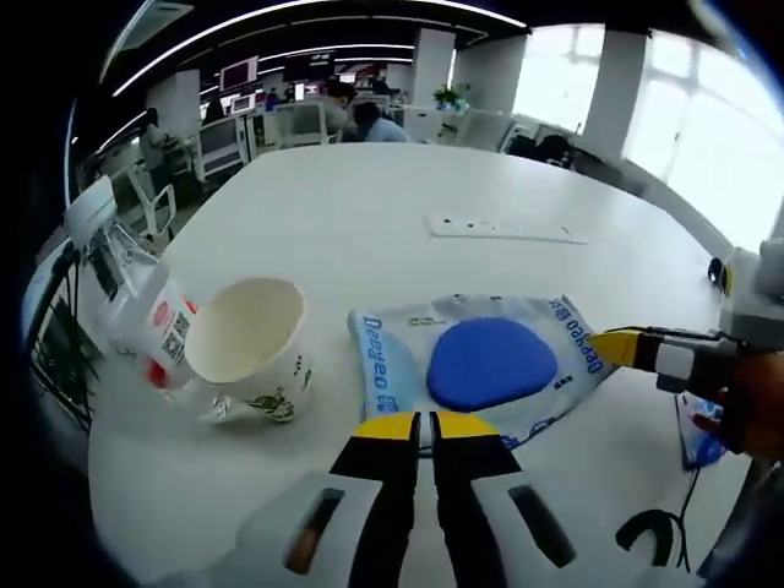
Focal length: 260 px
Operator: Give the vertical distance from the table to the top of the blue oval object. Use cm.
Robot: Roughly 1.6cm
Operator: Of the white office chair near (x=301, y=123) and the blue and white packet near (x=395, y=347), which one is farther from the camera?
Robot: The white office chair
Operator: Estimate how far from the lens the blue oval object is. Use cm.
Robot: Roughly 18.7cm
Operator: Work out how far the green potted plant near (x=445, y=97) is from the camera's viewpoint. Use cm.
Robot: Roughly 253.8cm
